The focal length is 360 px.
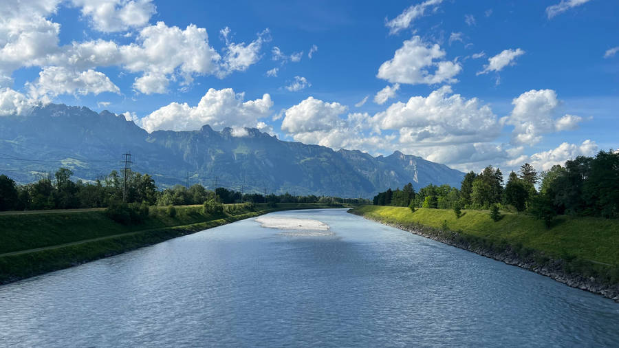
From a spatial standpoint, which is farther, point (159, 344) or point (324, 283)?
point (324, 283)

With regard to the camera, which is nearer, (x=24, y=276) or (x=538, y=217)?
(x=24, y=276)

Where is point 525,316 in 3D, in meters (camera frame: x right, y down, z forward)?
(20.04, 13.16, 33.41)

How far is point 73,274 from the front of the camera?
4938cm

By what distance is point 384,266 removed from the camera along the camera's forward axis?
187 ft

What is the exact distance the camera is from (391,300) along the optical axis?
38.2 m

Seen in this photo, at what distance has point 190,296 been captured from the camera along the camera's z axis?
3875 cm

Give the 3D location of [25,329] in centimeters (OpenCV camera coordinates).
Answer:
(-2226, 1222, 2828)

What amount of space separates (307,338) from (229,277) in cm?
2372

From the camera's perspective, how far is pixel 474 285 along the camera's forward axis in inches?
1783

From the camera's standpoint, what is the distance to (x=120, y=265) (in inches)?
2212

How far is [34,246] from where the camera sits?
181ft

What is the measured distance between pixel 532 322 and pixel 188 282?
3733 centimetres

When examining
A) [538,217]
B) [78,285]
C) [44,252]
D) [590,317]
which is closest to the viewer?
[590,317]

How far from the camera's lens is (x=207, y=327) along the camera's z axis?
96.8ft

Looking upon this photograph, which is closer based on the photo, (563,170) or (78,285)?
(78,285)

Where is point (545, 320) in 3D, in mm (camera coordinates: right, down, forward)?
(21114, 13062, 32219)

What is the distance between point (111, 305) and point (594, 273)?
54.3 m

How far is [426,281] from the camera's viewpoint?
47000 mm

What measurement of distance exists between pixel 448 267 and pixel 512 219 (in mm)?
30755

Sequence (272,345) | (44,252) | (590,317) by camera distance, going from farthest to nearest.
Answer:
(44,252)
(590,317)
(272,345)

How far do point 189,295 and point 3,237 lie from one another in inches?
1339

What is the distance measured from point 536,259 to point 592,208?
1682 cm
